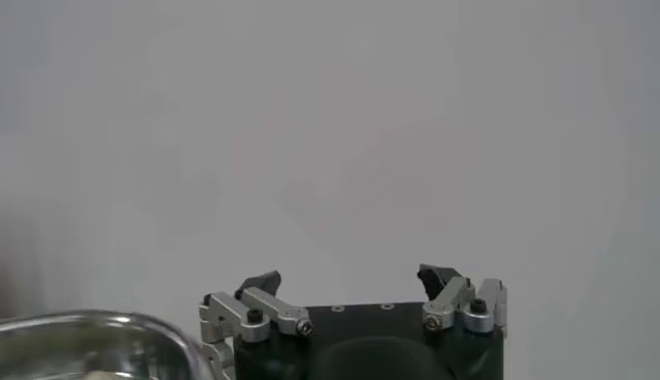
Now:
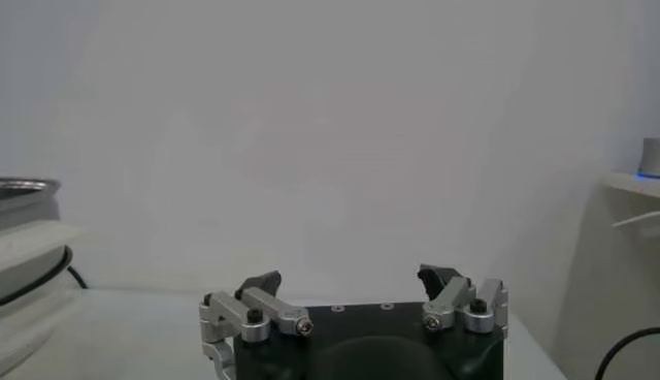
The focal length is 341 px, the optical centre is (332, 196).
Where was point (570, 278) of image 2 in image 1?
out of view
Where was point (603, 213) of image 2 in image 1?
out of view
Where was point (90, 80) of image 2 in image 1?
[247, 194]
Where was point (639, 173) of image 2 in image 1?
out of view
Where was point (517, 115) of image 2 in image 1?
out of view
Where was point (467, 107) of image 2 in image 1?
out of view
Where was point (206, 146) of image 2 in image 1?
[349, 286]
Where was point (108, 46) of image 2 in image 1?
[268, 165]
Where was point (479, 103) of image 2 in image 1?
out of view
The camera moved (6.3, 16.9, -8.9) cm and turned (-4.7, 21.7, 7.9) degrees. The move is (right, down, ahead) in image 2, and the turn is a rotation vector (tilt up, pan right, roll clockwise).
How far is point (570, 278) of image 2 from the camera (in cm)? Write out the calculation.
Same point in image 1: out of view, so can't triangulate
Depth by eye ~ 51.7 cm
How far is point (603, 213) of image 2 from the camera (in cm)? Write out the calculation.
Same point in image 1: out of view, so can't triangulate
Depth by eye ~ 47.9 cm
